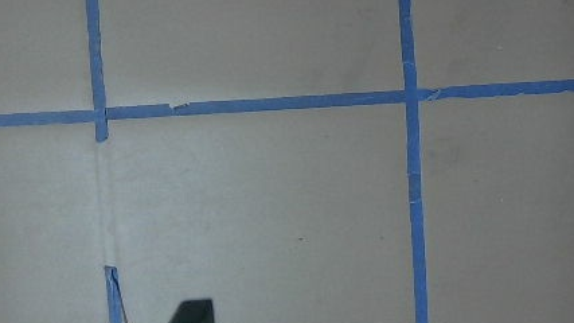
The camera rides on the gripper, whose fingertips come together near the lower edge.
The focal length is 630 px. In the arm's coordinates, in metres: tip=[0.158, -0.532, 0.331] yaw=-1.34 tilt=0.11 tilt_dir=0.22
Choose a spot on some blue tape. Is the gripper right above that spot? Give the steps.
Blue tape: pixel (112, 276)
Going straight down, the gripper lands at: (371, 158)
Error right in the picture ≈ -0.211 m
Error up in the picture ≈ -0.090 m
Picture right, in the arm's axes = (cos(yaw), sin(yaw)) = (cos(-1.34), sin(-1.34)) = (0.229, -0.973)
Picture up, in the arm's axes = (-sin(yaw), cos(yaw)) = (0.973, 0.229)
Move = error right × picture right + error up × picture up = -0.211 × (0.229, -0.973) + (-0.090) × (0.973, 0.229) = (-0.136, 0.185) m
Goal = tip + move = (0.158, -0.532) + (-0.136, 0.185) = (0.022, -0.347) m
Length of the move = √((-0.136)² + 0.185²) = 0.230 m
Lined up (within 0.02 m)? 0.230 ≥ 0.02, so no
